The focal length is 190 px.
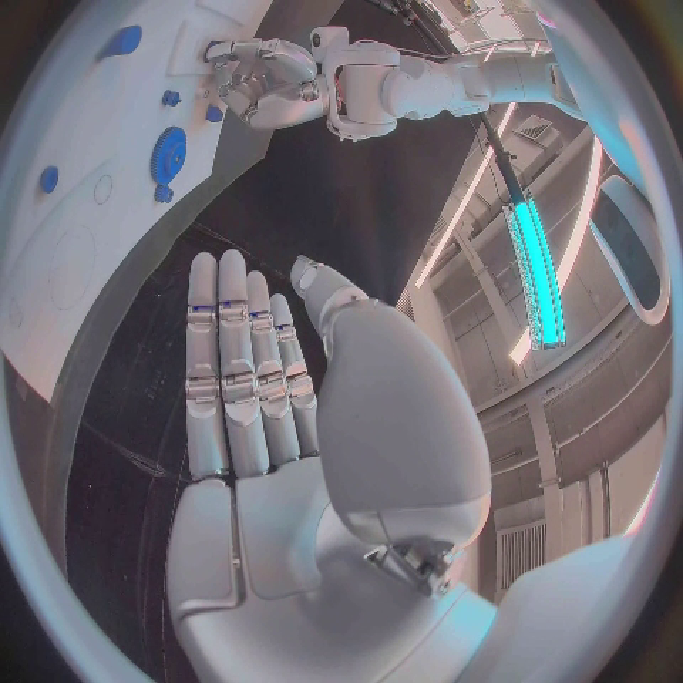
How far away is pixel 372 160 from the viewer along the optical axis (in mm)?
907

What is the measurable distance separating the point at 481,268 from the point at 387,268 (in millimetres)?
1694

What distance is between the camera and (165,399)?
0.551 m

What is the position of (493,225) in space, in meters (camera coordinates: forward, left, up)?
(2.266, -2.545, 1.496)

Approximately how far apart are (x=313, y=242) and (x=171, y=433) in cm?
105.8

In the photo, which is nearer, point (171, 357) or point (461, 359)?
point (171, 357)

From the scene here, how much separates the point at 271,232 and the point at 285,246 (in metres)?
0.110

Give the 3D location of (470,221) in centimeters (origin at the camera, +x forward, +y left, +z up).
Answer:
(272.8, -245.1, 174.6)

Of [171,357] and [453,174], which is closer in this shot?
[171,357]

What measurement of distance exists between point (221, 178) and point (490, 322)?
2.966 meters

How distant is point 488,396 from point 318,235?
2.523m

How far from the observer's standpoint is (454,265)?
2.605m

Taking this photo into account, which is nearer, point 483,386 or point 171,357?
point 171,357

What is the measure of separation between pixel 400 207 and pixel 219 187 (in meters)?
1.095

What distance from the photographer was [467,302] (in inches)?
94.35

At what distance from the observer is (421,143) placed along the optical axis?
887 mm

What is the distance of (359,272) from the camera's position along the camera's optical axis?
4.224 ft

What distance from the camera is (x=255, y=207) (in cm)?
87.3

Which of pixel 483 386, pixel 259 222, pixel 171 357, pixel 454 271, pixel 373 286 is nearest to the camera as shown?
pixel 171 357

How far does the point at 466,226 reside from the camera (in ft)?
9.114

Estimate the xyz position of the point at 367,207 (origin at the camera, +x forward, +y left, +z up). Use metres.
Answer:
(1.056, -0.198, 0.655)

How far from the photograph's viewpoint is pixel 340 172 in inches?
35.87

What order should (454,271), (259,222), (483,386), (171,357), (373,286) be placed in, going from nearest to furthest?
1. (171,357)
2. (259,222)
3. (373,286)
4. (483,386)
5. (454,271)
